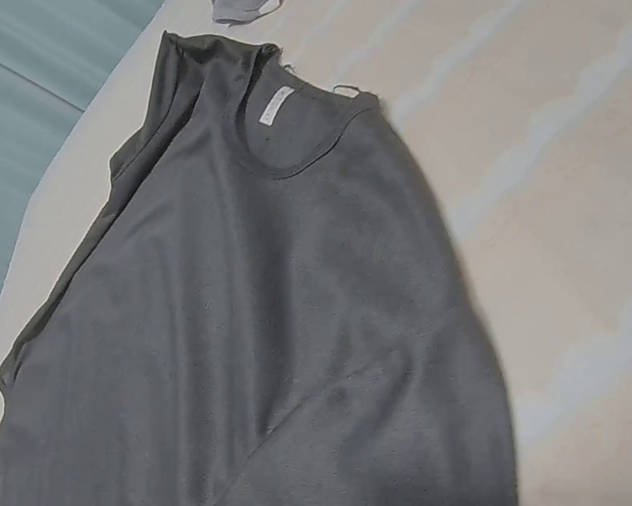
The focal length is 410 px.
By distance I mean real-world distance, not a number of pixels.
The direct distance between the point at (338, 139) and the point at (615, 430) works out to 19cm.
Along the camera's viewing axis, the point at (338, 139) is 23cm out.
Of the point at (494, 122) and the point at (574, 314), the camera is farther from the point at (494, 122).
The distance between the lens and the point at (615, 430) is 10cm.
